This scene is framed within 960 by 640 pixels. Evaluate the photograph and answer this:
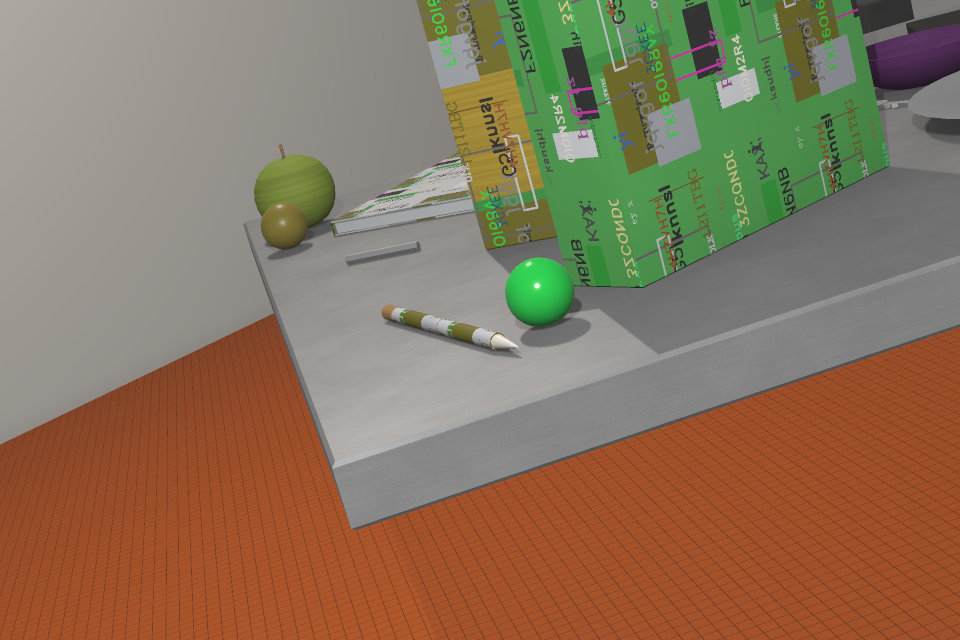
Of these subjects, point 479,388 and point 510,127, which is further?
point 510,127

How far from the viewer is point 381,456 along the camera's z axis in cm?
57.9

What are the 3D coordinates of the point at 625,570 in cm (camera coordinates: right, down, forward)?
(20.5, 35.2, 207.9)

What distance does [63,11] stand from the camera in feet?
12.894

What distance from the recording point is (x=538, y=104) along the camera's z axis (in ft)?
2.334

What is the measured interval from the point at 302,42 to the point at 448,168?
3454 mm

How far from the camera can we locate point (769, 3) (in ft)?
2.448

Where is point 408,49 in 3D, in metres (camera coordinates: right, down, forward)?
(-0.234, -0.884, 4.835)

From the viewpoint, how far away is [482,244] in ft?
2.972

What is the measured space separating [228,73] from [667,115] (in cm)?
375.1

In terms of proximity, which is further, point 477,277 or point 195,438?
point 195,438

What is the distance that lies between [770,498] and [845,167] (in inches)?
57.23

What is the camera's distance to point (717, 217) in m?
0.730

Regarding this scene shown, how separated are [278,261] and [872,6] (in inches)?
70.41

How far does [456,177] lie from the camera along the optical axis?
1.121 m

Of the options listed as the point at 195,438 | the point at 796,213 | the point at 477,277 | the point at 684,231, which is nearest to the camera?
the point at 684,231

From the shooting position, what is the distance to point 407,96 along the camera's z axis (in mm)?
4827

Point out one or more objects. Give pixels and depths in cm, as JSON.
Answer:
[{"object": "pen", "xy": [448, 328], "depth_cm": 70.3}]
